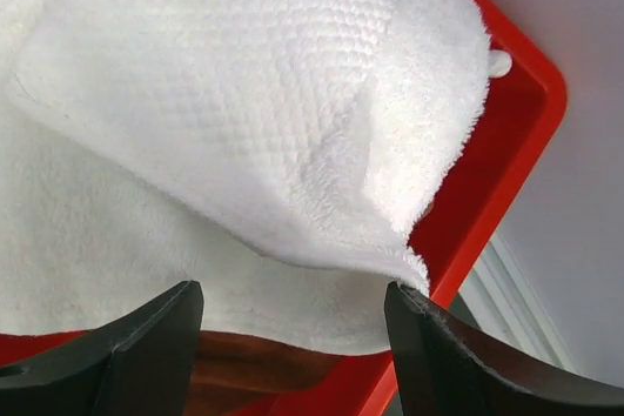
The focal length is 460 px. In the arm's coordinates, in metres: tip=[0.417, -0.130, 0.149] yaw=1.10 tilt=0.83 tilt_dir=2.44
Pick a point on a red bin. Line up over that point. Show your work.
Red bin: pixel (510, 158)
Going straight down, the gripper lands at: (285, 290)
Offset right in the image ≈ 0.129 m
Offset up in the image ≈ 0.055 m
Image right, in the arm's axes = (cos(yaw), sin(yaw)) = (cos(1.10), sin(1.10)) = (0.454, 0.891)
Image up, in the arm's axes = (-sin(yaw), cos(yaw)) = (-0.891, 0.454)
Move = offset right × image right + offset up × image up = 0.129 × (0.454, 0.891) + 0.055 × (-0.891, 0.454) = (0.010, 0.140) m
Target = tip + move = (0.417, -0.130) + (0.010, 0.140) = (0.427, 0.010) m
Distance to move = √(0.010² + 0.140²) = 0.140 m
Lined up before the move (within 0.02 m)? 0.140 ≥ 0.02, so no
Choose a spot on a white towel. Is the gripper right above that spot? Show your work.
White towel: pixel (215, 113)
Going straight down, the gripper lands at: (285, 290)
Offset right in the image ≈ -0.025 m
Offset up in the image ≈ 0.053 m
Image right, in the arm's axes = (cos(yaw), sin(yaw)) = (cos(1.10), sin(1.10)) = (0.454, 0.891)
Image up, in the arm's axes = (-sin(yaw), cos(yaw)) = (-0.891, 0.454)
Move = offset right × image right + offset up × image up = -0.025 × (0.454, 0.891) + 0.053 × (-0.891, 0.454) = (-0.059, 0.002) m
Target = tip + move = (0.417, -0.130) + (-0.059, 0.002) = (0.358, -0.128) m
Distance to move = √((-0.059)² + 0.002²) = 0.059 m
Lined up (within 0.02 m)? 0.059 ≥ 0.02, so no
